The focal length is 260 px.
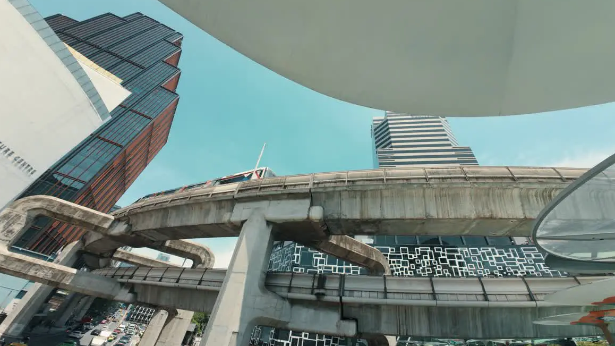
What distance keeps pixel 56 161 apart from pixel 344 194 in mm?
19597

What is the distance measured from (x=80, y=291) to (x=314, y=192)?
64.3 ft

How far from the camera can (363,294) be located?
12.0m

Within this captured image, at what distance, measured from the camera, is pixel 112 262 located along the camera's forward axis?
34.7 meters

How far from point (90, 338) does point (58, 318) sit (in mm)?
9759

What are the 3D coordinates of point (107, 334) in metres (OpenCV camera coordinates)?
(-28.68, 23.13, 37.91)

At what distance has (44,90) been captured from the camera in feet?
51.8

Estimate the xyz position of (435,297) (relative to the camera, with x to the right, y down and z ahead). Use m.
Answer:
(5.73, 5.58, 11.34)

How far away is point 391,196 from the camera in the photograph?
12.0 m

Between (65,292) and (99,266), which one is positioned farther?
(65,292)

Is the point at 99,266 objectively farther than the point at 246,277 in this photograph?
Yes

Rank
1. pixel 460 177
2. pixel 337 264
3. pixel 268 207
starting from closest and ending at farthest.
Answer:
pixel 460 177 → pixel 268 207 → pixel 337 264

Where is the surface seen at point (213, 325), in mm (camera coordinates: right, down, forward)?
(-3734, 6072, 10413)

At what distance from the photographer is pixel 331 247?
17.5m

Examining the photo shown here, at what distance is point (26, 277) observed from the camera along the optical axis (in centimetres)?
1917

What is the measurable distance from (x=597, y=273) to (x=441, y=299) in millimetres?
9600

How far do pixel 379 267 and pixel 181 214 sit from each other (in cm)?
1476

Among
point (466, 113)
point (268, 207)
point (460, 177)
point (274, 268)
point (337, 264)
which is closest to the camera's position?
point (466, 113)

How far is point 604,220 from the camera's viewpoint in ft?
15.9

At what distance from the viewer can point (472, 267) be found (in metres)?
36.9

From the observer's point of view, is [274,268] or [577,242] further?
[274,268]

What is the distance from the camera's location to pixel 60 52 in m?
16.1

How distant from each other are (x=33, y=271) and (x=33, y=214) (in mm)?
5388
